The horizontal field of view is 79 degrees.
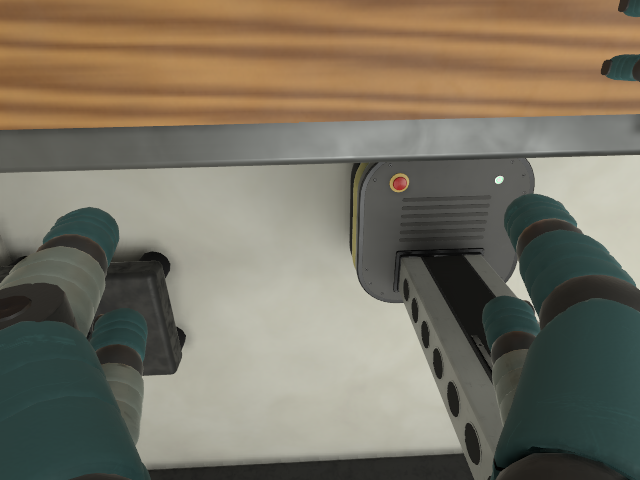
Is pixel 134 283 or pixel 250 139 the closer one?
pixel 250 139

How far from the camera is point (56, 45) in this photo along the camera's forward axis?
1.095ft

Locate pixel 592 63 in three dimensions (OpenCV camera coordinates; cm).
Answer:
(25.0, -16.2, 35.9)

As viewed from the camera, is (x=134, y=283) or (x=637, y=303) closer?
(x=637, y=303)

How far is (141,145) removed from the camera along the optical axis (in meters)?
0.380

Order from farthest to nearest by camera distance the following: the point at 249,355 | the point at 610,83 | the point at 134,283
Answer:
1. the point at 249,355
2. the point at 134,283
3. the point at 610,83

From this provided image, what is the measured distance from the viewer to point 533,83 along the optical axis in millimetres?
364

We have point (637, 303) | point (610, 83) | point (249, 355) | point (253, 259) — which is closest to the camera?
point (637, 303)

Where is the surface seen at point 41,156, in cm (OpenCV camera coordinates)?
(-27.1, -8.1, 38.0)

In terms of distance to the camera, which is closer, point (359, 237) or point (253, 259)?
point (359, 237)

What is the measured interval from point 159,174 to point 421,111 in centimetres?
97.0

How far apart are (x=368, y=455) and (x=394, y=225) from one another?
1.273 meters

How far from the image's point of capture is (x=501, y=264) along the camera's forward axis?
105.3 centimetres

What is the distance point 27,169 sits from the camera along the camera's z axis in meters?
0.387

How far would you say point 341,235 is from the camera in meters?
1.268

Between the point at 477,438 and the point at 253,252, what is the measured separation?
34.42 inches

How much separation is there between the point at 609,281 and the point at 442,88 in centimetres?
33.1

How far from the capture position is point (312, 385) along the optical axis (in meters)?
1.557

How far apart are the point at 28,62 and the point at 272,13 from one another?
21.6 centimetres

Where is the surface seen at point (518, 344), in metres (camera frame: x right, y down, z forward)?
(0.057, 0.030, 0.113)

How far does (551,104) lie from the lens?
37.4cm

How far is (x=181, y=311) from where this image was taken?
4.502 feet

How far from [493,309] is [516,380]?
0.107ft
